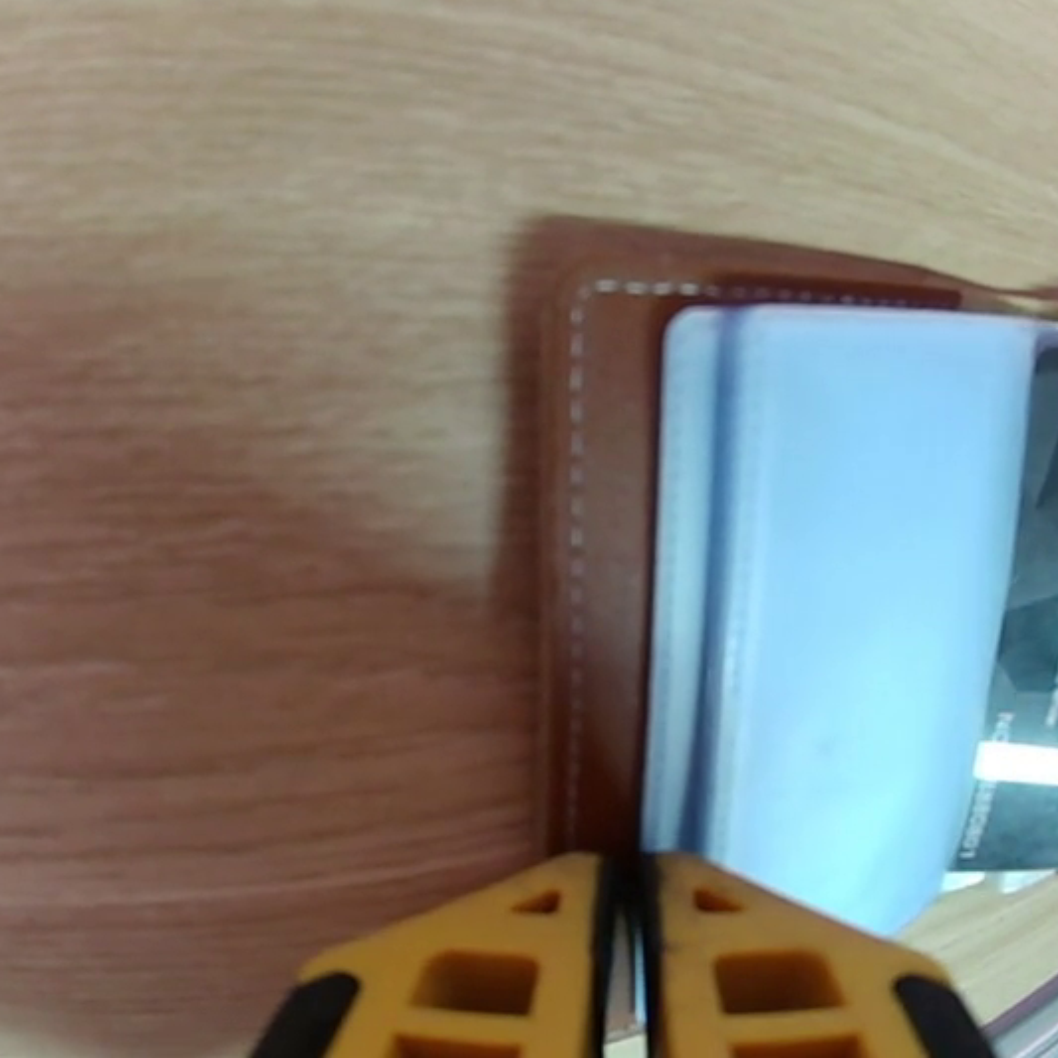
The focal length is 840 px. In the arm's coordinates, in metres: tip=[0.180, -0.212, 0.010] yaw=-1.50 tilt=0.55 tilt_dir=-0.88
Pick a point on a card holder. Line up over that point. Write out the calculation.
Card holder: pixel (628, 280)
Spot straight below the gripper: (611, 854)
Error right in the image ≈ -0.001 m
Error up in the image ≈ 0.067 m
Image right, in the arm's axes = (cos(yaw), sin(yaw)) = (cos(-1.50), sin(-1.50)) = (0.071, -0.997)
Image up, in the arm's axes = (-sin(yaw), cos(yaw)) = (0.997, 0.071)
Move = error right × image right + error up × image up = -0.001 × (0.071, -0.997) + 0.067 × (0.997, 0.071) = (0.067, 0.006) m
Goal = tip + move = (0.180, -0.212) + (0.067, 0.006) = (0.247, -0.206) m
Distance to move = √(0.067² + 0.006²) = 0.067 m
Lined up before the move (within 0.02 m)? 0.067 ≥ 0.02, so no
